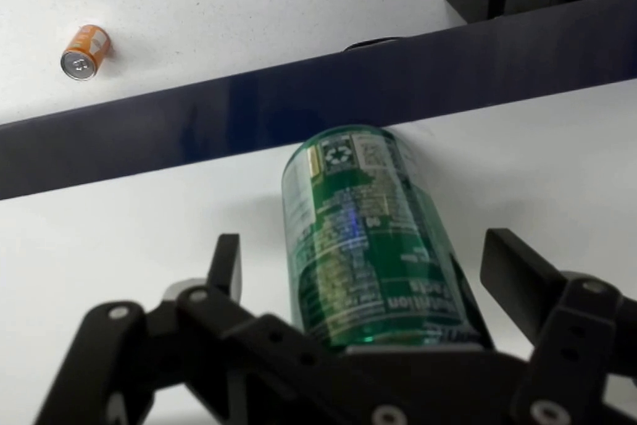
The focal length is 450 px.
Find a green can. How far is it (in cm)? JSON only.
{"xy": [371, 239], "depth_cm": 13.5}
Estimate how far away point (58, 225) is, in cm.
20.6
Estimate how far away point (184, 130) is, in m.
0.208
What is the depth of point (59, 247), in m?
0.216
